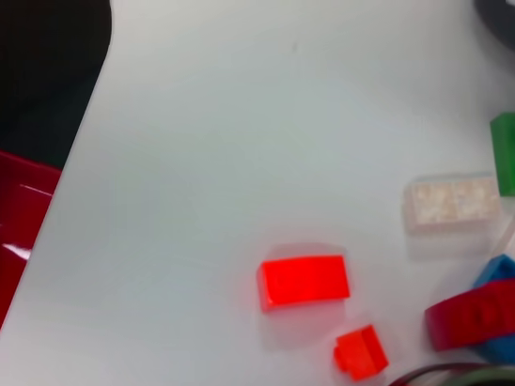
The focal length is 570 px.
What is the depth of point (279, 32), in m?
0.23
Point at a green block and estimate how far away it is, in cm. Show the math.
Location: (507, 124)
Opposite edges: (505, 113), (505, 195)
Span in pixels = 195 - 113 = 82 px
Physical span: about 3.2 cm
Distance = focal length * physical span / span in pixels = 570 * 3.2 / 82 = 22.2 cm
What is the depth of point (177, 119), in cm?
22.2
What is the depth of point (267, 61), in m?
0.23
